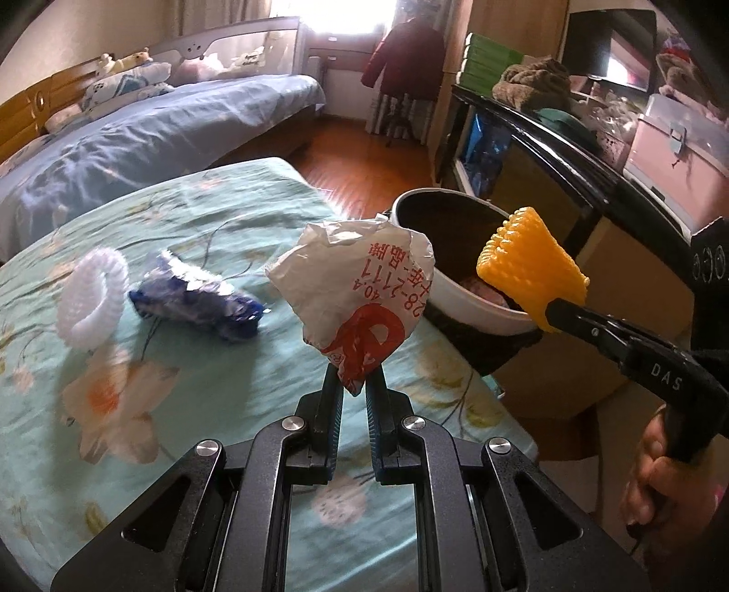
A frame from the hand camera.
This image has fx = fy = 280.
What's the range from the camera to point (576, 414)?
64.9 centimeters or so.
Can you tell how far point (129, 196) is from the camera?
Roughly 30.1 centimeters from the viewpoint.
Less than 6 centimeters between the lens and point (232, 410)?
no
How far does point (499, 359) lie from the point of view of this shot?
The camera is 24.0 centimeters from point (499, 359).
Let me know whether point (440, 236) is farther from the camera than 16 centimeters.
yes
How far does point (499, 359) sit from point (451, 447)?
About 21.1 centimeters apart.
